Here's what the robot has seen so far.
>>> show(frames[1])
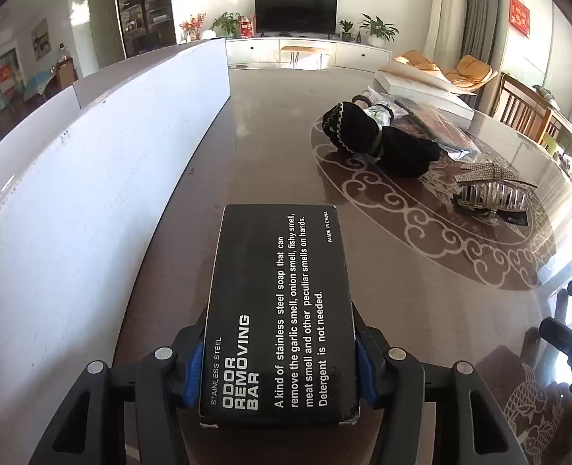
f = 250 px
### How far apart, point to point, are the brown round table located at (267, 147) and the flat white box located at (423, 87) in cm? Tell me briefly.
~41.3cm

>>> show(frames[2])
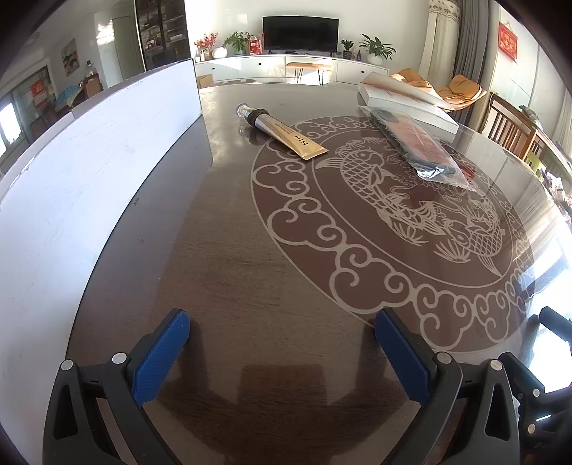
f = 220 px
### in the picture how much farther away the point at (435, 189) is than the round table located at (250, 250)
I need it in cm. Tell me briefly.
Looks like 4.1cm.

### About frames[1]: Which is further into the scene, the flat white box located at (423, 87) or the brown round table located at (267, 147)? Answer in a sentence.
The farther one is the flat white box.

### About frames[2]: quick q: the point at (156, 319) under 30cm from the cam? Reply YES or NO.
YES

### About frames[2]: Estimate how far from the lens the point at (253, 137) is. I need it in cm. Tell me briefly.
Estimated at 23.2cm.

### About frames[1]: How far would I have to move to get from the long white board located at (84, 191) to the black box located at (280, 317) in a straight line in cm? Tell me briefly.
roughly 10.6cm

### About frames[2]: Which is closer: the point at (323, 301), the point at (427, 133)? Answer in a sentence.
The point at (323, 301) is closest.

